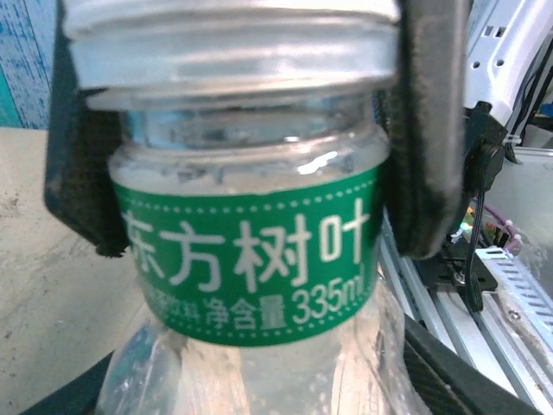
The segment joining the surface at (197, 274) and the green-label bottle located at (245, 252) has a length of one centimetre.
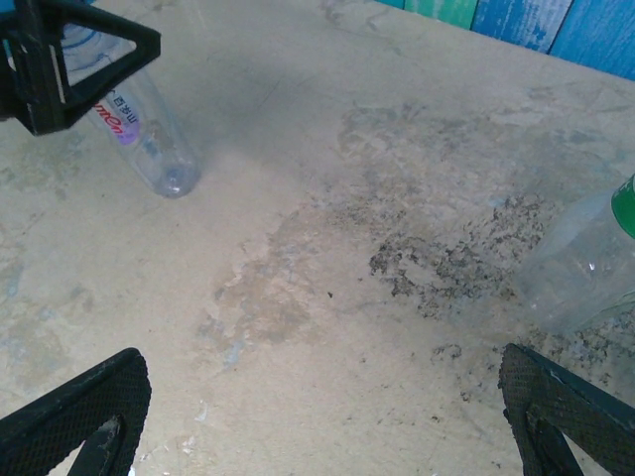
The segment joining the green label located at (624, 206) and the surface at (226, 460) has a length of twenty-eight centimetres.
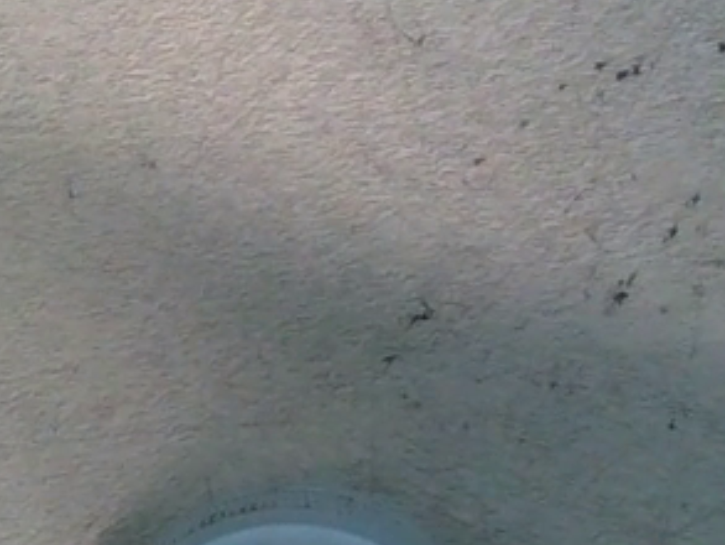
The segment joining the surface at (634, 149) and the surface at (90, 209) has a length of six centimetres.
